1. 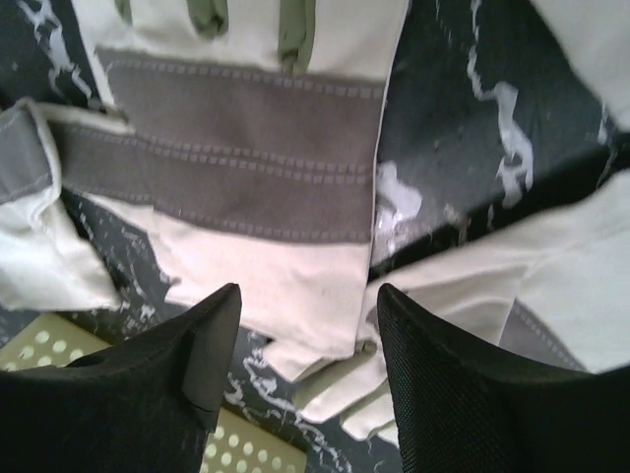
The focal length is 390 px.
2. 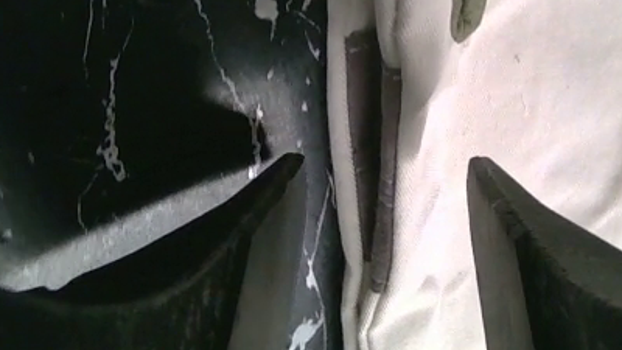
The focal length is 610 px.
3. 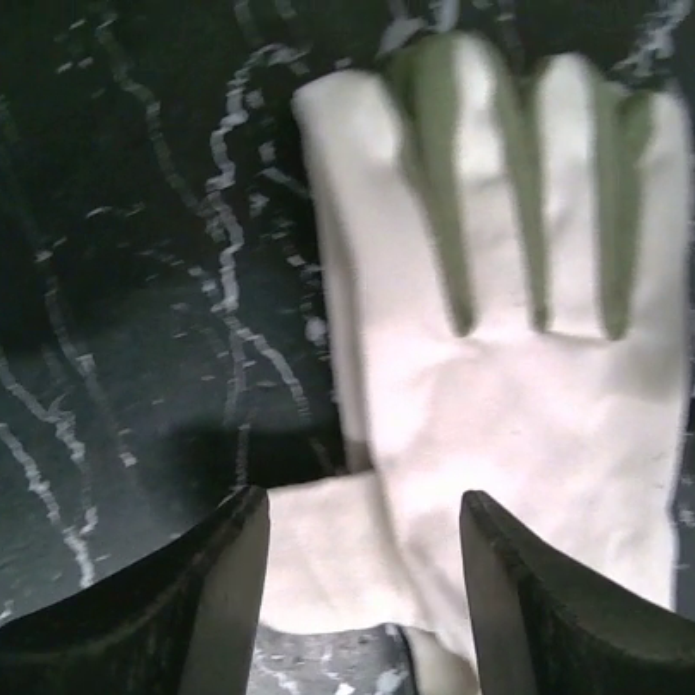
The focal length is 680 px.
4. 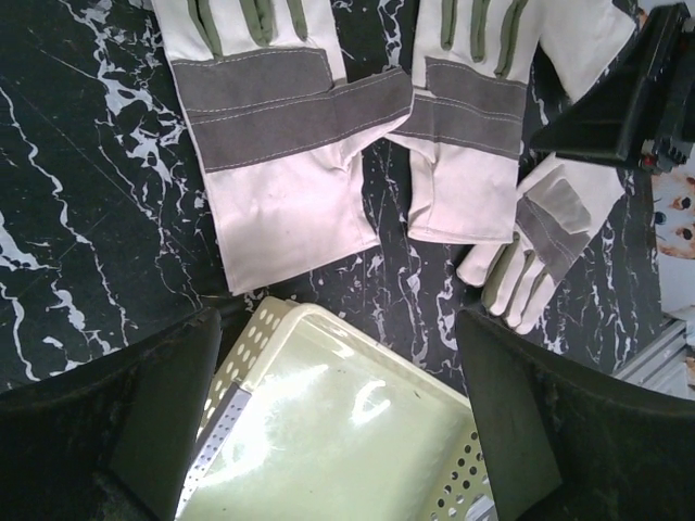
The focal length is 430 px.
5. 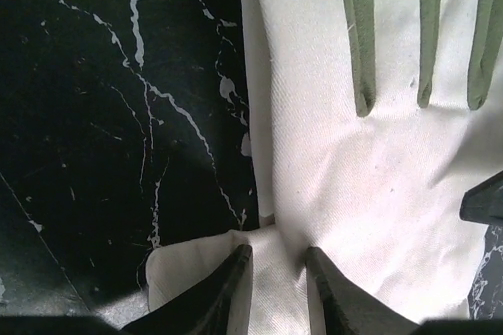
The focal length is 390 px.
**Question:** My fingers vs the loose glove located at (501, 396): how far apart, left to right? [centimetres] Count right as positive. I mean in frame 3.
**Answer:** +4.5

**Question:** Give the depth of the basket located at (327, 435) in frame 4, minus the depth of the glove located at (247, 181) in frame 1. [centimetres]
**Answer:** 20.1

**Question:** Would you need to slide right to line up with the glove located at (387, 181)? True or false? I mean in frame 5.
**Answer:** true

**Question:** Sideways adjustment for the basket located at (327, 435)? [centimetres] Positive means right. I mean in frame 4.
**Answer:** -1.0

